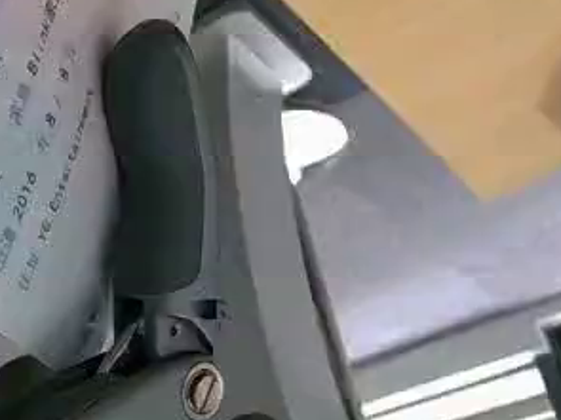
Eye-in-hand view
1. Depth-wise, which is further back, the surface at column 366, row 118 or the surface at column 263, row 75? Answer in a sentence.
The surface at column 366, row 118 is deeper.
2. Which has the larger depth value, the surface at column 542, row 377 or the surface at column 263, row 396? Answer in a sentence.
The surface at column 542, row 377 lies farther out.
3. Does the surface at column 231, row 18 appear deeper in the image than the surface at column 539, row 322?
Nope
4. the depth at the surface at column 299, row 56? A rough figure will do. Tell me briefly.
Roughly 1.7m.
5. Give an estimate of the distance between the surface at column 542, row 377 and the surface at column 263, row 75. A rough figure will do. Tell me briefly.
Estimated: 2.6m.
